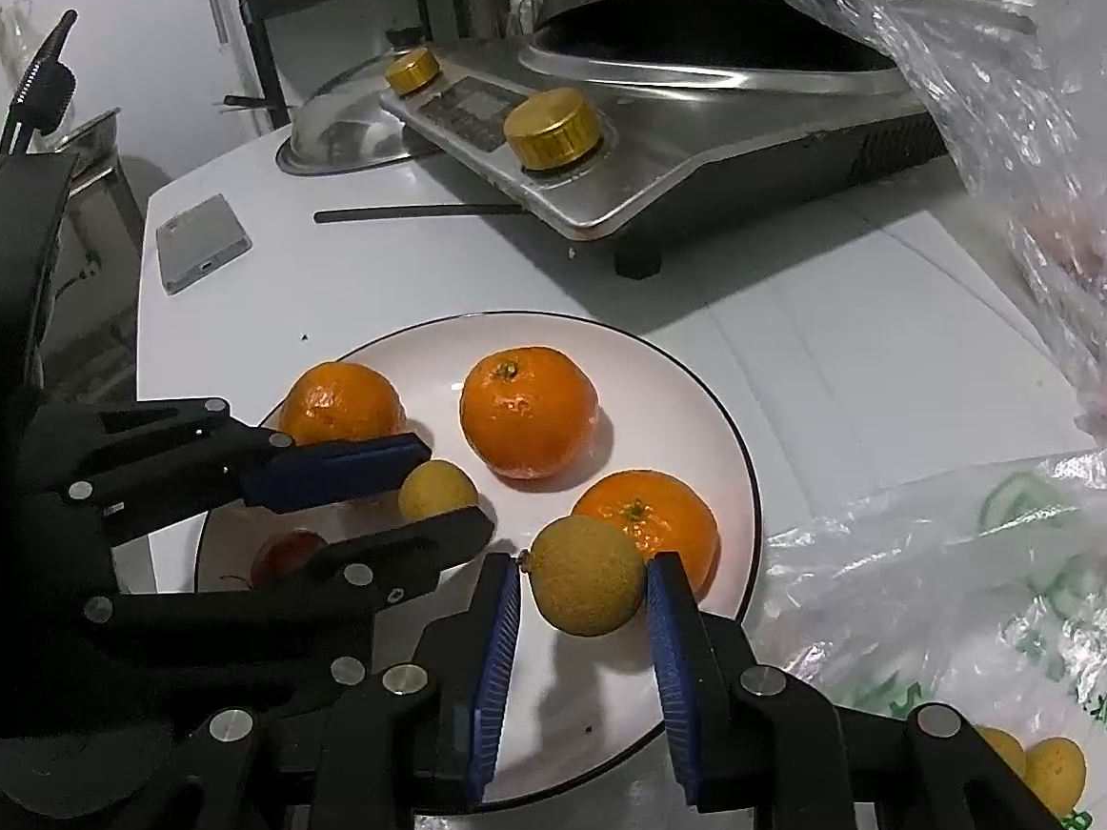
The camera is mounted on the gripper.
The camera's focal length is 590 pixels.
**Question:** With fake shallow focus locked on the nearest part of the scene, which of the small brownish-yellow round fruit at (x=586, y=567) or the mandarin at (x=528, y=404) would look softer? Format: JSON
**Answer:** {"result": "the mandarin"}

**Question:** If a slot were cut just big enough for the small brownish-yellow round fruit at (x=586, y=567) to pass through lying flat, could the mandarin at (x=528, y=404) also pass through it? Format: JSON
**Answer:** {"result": "no"}

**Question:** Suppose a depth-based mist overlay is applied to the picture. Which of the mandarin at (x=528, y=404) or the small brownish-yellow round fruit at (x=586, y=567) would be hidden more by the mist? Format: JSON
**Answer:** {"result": "the mandarin"}

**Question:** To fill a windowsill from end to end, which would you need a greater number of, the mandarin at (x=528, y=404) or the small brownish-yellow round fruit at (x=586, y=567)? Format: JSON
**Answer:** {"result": "the small brownish-yellow round fruit"}

